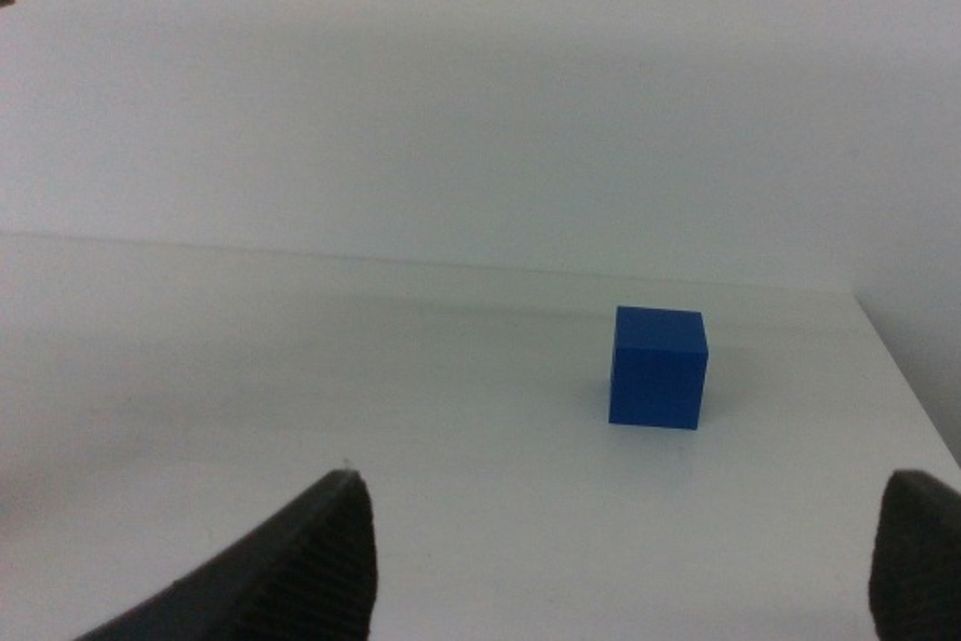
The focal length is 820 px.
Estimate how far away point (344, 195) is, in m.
0.64
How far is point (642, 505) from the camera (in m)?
0.41
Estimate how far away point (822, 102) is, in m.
0.59
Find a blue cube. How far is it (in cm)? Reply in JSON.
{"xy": [660, 335], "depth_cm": 45.2}
